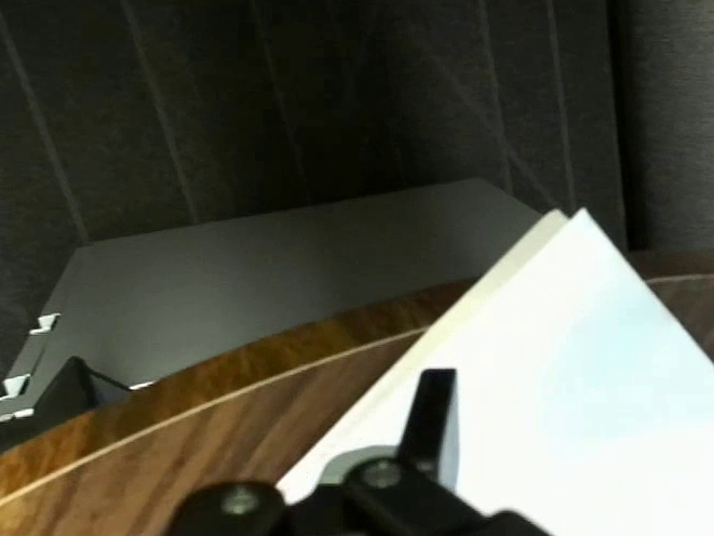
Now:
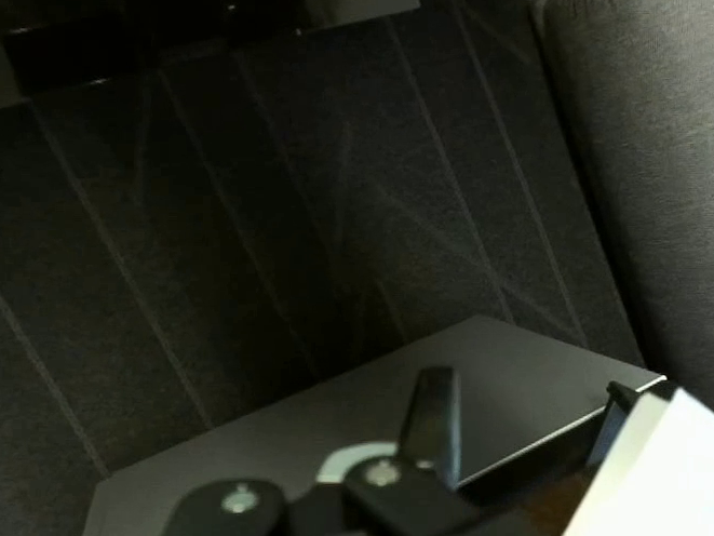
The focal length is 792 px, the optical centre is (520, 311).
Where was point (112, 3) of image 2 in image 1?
out of view
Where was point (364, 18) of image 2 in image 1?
out of view
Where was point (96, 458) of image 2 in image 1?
[80, 224]
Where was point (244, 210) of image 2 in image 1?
[270, 13]
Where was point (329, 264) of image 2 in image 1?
[344, 90]
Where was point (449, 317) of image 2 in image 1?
[451, 173]
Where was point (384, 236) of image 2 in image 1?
[404, 75]
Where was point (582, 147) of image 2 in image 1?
[623, 34]
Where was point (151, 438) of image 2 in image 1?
[137, 219]
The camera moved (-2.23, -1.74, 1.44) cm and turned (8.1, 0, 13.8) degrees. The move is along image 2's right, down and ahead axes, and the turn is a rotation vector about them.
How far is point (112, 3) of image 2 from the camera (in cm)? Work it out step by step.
In image 1: out of view, so can't triangulate
Depth ≈ 93.9 cm
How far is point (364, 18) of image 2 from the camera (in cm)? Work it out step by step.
In image 1: out of view, so can't triangulate
Depth ≈ 106.0 cm
